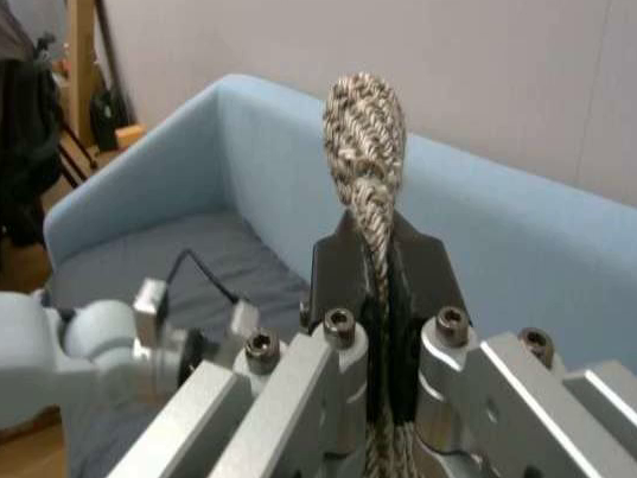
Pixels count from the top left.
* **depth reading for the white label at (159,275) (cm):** No white label visible.
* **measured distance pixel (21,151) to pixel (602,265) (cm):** 199
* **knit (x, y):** (367,155)
